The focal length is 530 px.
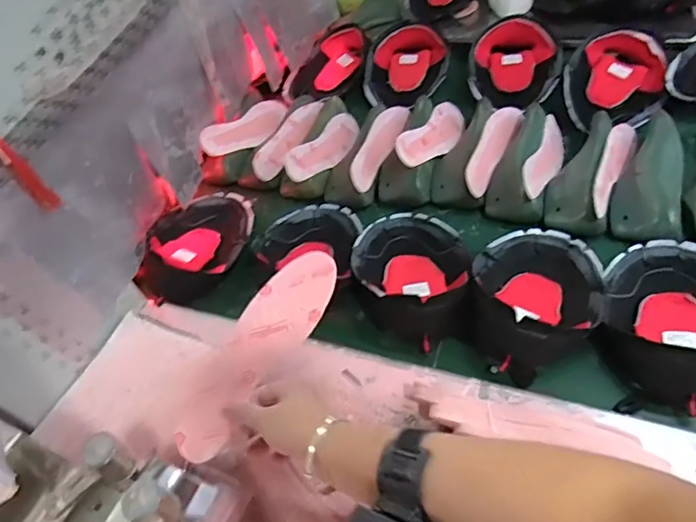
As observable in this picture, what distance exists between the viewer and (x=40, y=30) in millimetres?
632

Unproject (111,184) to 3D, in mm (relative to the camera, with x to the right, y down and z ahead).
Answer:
(-346, -112, 772)

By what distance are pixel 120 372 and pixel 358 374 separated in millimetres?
348

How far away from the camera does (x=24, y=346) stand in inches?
26.68

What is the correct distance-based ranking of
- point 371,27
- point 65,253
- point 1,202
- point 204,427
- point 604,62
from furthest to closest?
point 371,27, point 604,62, point 65,253, point 1,202, point 204,427

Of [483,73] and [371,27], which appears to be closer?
[483,73]

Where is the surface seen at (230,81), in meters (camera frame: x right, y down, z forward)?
(-0.226, -0.346, 1.018)

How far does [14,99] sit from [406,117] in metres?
0.644

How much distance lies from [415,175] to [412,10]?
2.002ft

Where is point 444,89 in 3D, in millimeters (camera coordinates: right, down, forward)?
(219, -389, 1194)

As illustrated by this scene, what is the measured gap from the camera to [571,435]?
0.532m

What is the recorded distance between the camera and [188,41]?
0.866 meters

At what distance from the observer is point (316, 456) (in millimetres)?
434

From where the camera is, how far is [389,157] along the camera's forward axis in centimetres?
94.8

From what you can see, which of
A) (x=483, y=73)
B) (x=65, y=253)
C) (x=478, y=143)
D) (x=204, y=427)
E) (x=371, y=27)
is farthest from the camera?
(x=371, y=27)

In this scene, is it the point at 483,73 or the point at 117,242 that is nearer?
the point at 117,242

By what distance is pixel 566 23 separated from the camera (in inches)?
44.90

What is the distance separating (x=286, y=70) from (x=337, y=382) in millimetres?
737

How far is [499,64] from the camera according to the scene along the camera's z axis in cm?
110.4

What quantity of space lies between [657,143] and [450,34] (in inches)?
23.66

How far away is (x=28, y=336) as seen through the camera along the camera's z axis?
2.238 feet

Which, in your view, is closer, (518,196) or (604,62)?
(518,196)

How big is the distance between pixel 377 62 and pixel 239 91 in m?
0.317
